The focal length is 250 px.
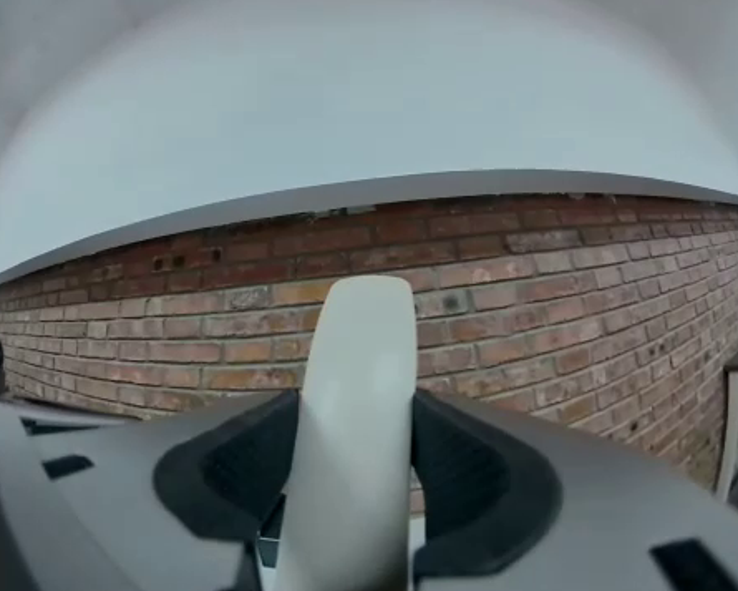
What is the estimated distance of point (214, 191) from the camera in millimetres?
430

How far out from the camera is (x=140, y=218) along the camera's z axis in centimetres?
42.6

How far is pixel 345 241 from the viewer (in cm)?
55.9

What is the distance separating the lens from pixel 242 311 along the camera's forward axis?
1.758 feet

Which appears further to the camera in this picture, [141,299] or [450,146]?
[141,299]

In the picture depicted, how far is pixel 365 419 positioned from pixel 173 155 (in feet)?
2.333

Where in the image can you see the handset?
(359, 460)

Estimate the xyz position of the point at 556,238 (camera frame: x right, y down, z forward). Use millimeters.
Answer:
(485, -137, 557)

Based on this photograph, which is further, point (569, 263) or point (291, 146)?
point (569, 263)

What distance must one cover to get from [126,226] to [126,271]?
213 mm

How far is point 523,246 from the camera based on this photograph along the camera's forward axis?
554 mm

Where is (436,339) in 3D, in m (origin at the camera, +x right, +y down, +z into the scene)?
(0.143, 0.093, 0.521)

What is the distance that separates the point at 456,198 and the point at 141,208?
0.761 meters

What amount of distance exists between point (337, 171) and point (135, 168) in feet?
1.869

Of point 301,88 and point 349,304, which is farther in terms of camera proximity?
point 301,88

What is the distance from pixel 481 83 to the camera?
47.6 centimetres

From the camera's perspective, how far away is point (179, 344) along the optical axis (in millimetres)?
521

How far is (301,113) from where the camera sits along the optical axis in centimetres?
46.1
